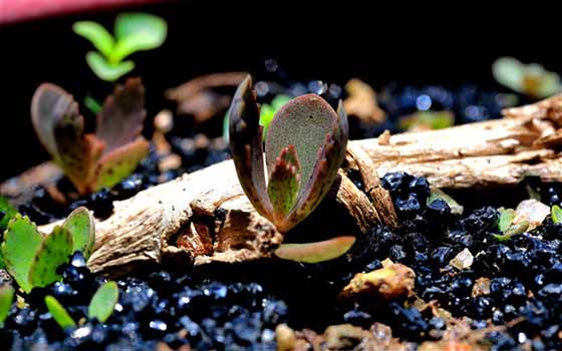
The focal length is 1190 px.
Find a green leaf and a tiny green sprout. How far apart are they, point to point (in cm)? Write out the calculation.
Green leaf: pixel (315, 250), depth ≈ 18.6 cm
Tiny green sprout: pixel (288, 162), depth ≈ 19.4 cm
Offset in the image plane ≈ 1.4 cm
Depth offset = 19.4 - 18.6 = 0.8 cm
Distance = √(offset in the image plane² + depth offset²) = √(1.4² + 0.8²) = 1.6 cm
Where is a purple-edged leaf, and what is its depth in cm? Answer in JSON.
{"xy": [249, 146], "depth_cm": 18.9}
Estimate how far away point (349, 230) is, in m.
0.205
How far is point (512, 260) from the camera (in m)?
0.200
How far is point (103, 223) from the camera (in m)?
0.214
